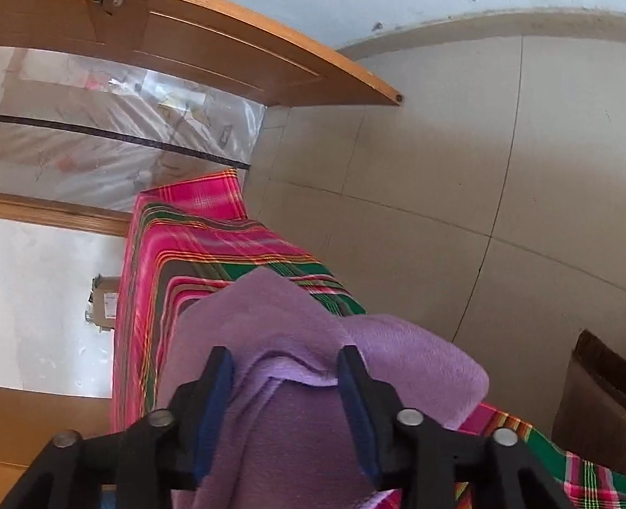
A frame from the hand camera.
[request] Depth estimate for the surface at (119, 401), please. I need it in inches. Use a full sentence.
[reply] In camera coordinates, the surface at (119, 401) has a depth of 20.0in.
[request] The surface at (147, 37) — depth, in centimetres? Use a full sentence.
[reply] The surface at (147, 37) has a depth from the camera of 84.5cm.
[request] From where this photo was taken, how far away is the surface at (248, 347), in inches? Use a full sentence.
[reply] From where the picture was taken, the surface at (248, 347) is about 4.8in away.
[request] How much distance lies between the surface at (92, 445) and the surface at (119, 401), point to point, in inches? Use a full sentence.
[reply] The surface at (92, 445) and the surface at (119, 401) sit about 23.2in from each other.
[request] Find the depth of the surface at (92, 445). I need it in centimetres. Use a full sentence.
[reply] The surface at (92, 445) lies at roughly 6.3cm from the camera.
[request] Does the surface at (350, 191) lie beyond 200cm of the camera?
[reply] No
